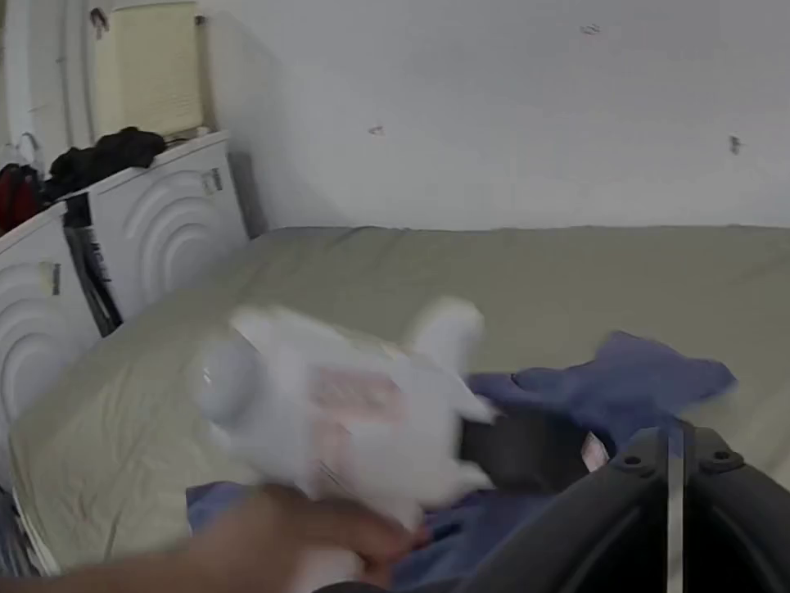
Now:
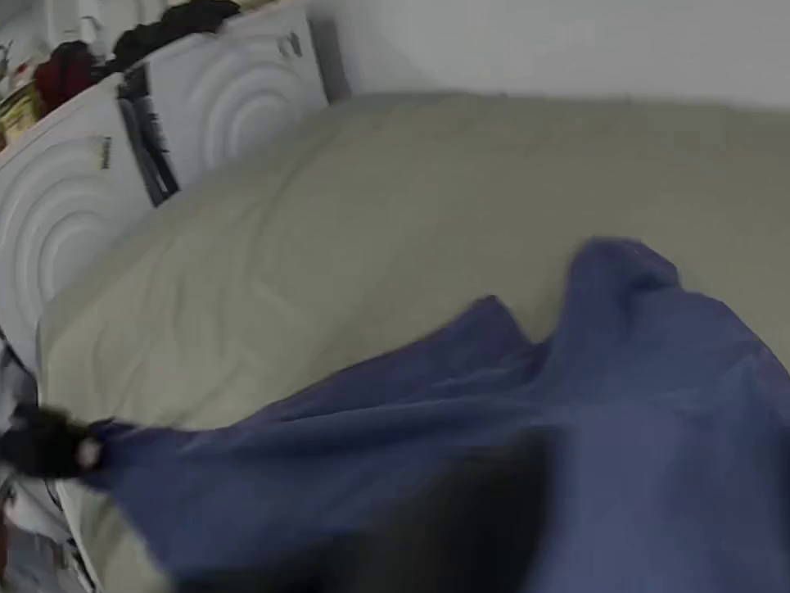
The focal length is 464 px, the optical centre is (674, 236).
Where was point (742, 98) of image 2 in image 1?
[611, 217]
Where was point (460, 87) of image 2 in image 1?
[367, 220]
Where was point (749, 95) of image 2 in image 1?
[617, 214]
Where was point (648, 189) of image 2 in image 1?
[530, 314]
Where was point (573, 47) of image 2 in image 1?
[464, 183]
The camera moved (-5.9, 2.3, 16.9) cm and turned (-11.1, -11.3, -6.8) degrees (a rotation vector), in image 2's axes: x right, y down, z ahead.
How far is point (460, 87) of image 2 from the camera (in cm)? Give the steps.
Same point in image 1: (367, 220)
Lens distortion: too large to triangulate
Depth ≈ 116.9 cm
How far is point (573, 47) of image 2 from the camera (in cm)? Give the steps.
Same point in image 1: (464, 183)
Lens distortion: too large to triangulate
Depth ≈ 103.0 cm
